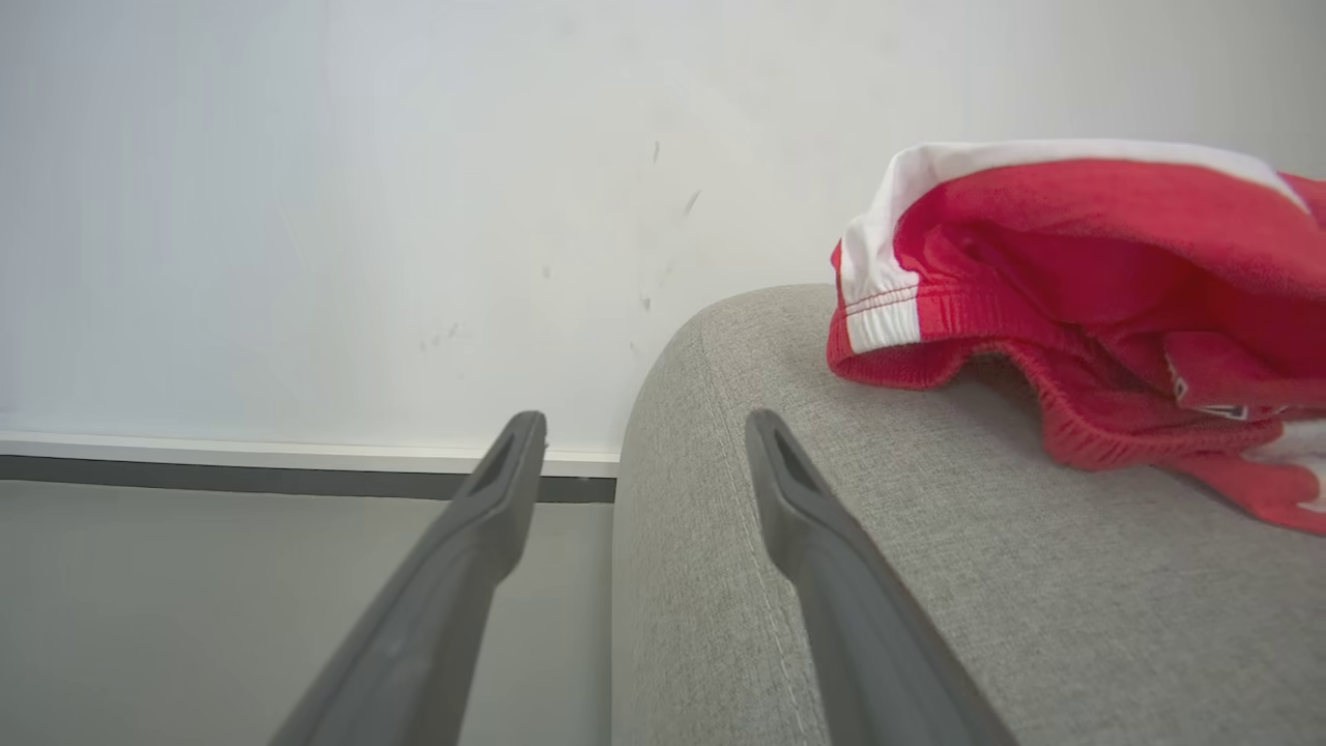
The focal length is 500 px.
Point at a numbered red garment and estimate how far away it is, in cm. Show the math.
Pixel: (1112, 260)
Endpoints: (1060, 460), (1150, 143)
Apparent size = sqrt((1150 - 1060)**2 + (460 - 143)**2) = 330 px
True size ~ 8.5 cm
Distance = focal length * true size / apparent size = 500 * 8.5 / 330 = 12.9 cm
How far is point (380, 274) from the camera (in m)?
0.424
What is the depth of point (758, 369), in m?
0.222
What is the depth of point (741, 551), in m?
0.158
